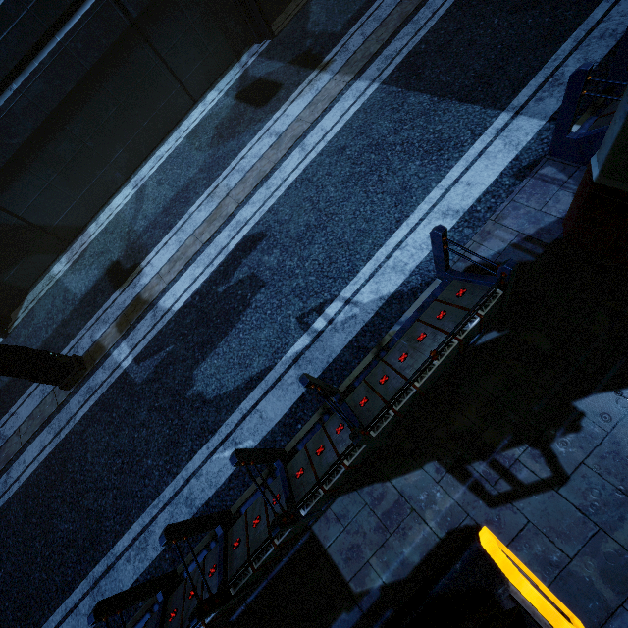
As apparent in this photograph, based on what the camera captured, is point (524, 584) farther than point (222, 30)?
No

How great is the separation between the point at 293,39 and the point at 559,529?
12.0 m

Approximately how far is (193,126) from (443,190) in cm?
812

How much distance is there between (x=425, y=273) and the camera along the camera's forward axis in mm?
4809

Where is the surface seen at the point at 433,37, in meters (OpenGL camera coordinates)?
(2.53, 5.86, -6.66)

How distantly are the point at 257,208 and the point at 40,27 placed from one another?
6.39 metres

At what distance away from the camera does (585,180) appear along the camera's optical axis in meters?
3.37

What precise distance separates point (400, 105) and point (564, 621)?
300 inches

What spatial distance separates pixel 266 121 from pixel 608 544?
31.7 feet

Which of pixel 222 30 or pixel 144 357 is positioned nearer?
pixel 144 357

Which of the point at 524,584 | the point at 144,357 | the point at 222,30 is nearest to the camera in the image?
the point at 524,584

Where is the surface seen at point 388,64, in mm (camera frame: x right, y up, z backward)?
(1637, 5517, -6938)

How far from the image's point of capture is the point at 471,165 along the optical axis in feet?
17.0

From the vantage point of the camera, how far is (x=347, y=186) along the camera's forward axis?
240 inches

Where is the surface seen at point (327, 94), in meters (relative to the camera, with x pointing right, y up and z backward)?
(0.31, 5.17, -7.40)

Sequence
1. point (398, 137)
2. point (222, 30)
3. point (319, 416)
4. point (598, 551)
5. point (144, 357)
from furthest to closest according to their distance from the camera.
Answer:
point (222, 30) > point (144, 357) > point (398, 137) > point (319, 416) > point (598, 551)

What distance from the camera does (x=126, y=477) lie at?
225 inches

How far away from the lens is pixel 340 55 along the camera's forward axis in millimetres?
7801

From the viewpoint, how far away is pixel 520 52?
18.4 feet

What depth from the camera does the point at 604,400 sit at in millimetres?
3432

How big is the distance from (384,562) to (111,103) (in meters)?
12.0

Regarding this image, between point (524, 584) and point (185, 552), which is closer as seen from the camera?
point (524, 584)

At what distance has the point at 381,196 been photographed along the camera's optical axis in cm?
568
